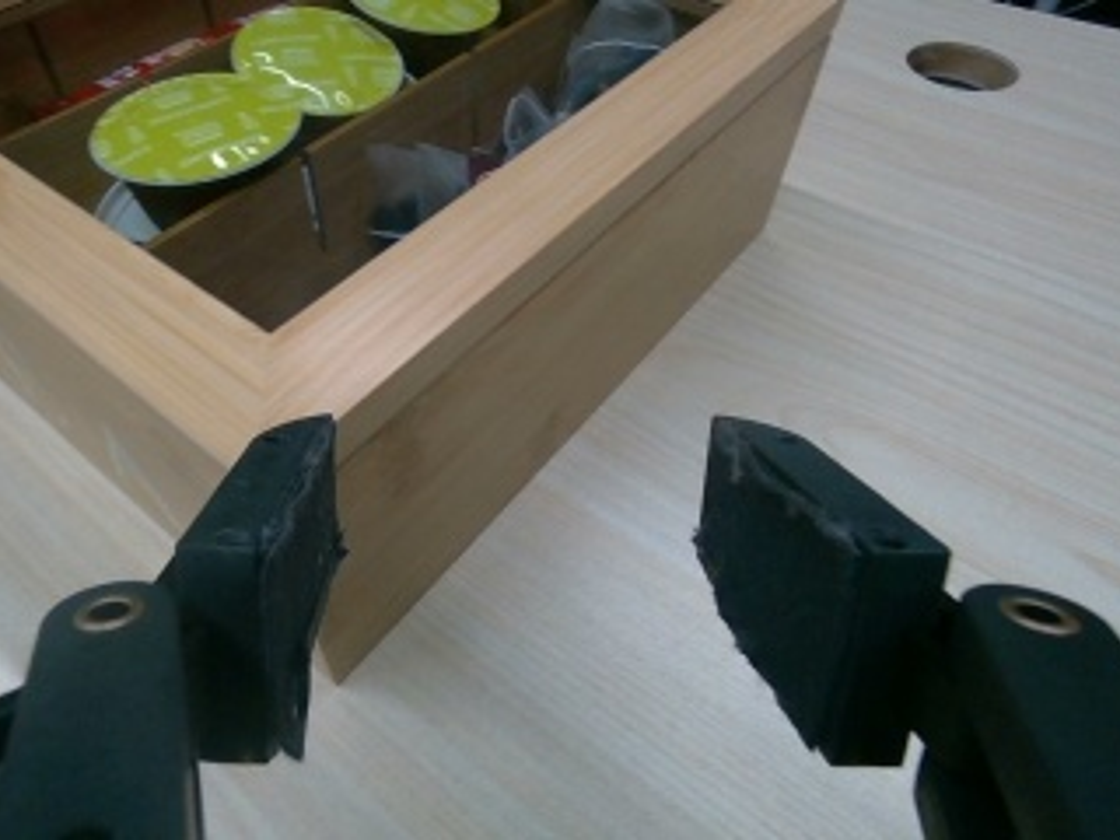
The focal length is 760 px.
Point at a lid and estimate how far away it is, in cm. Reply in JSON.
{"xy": [201, 127], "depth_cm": 19.2}
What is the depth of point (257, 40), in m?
0.238
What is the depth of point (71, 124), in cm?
21.5
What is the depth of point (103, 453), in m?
0.199
